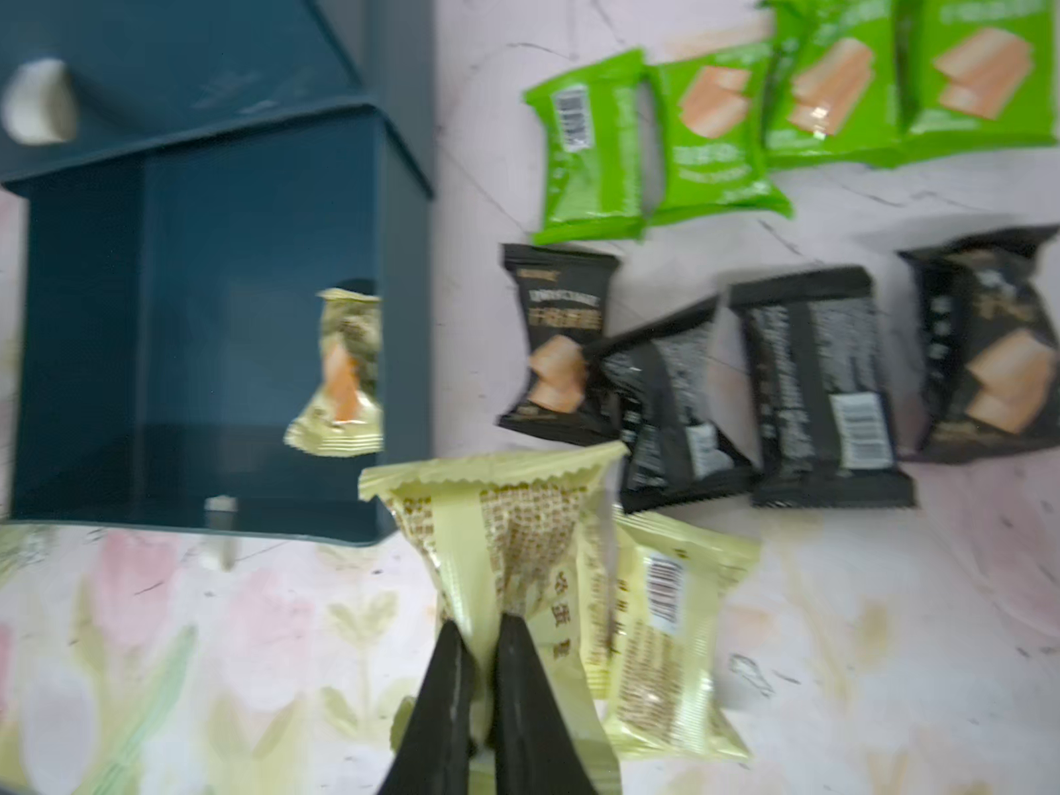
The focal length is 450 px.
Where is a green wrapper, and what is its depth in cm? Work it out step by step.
Pixel: (707, 89)
Edge pixels: (709, 52), (720, 212)
Span in the image = √((720 - 709)² + (212 - 52)²) = 160 px
True span ≈ 6.8 cm
Distance = focal length · true span / span in the image = 450 · 6.8 / 160 = 19.1 cm
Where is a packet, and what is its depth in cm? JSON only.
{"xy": [809, 316], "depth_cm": 17.2}
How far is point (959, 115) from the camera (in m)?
0.164
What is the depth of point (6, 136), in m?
0.162
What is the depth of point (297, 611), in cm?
22.8
